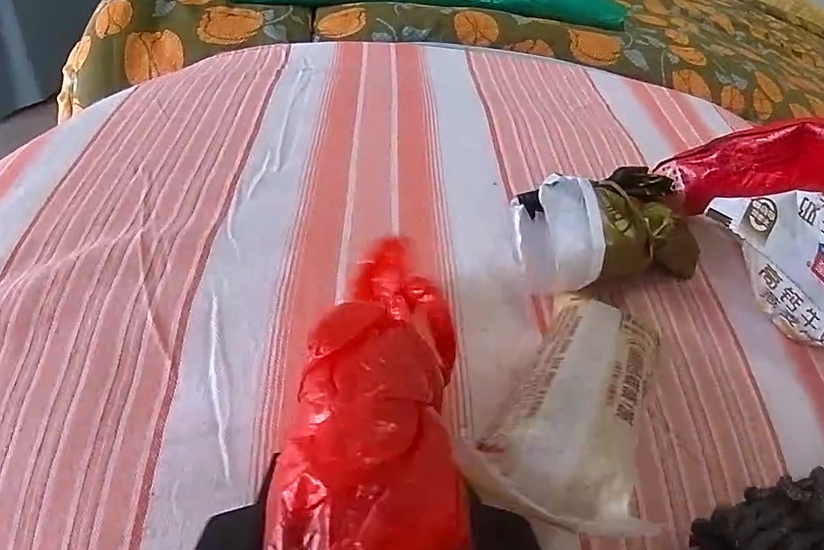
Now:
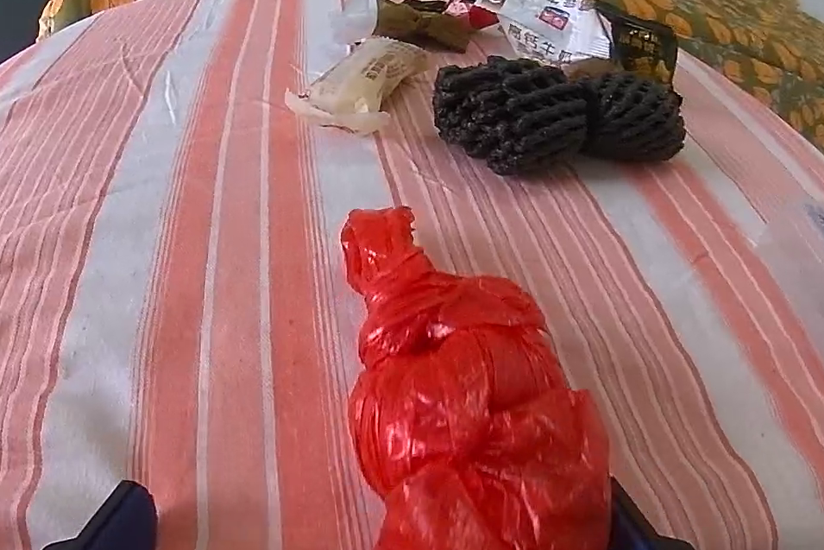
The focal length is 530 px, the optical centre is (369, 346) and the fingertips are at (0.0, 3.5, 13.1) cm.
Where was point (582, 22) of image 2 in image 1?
out of view
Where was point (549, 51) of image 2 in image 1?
[812, 324]
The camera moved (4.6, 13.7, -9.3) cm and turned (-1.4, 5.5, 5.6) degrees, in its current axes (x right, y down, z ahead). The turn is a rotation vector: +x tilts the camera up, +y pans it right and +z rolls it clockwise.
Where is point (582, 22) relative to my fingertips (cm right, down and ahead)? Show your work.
In image 1: out of view, so can't triangulate
Estimated depth ≈ 23.5 cm
Right of the camera ≈ 11.8 cm
Down from the camera ≈ -17.9 cm
Offset = (right, down, depth) − fingertips = (11.8, -17.9, 23.5) − (0.0, 3.5, 13.1) = (11.8, -21.4, 10.4) cm
Between the fingers? no
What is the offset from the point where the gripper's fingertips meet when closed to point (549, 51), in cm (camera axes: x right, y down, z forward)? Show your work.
In image 1: (812, 324)
Lens distortion: too large to triangulate
Estimated depth ≈ 25.1 cm
Right of the camera ≈ 10.1 cm
Down from the camera ≈ -16.5 cm
Offset = (right, down, depth) − fingertips = (10.1, -16.5, 25.1) − (0.0, 3.5, 13.1) = (10.1, -20.0, 12.0) cm
Between the fingers? no
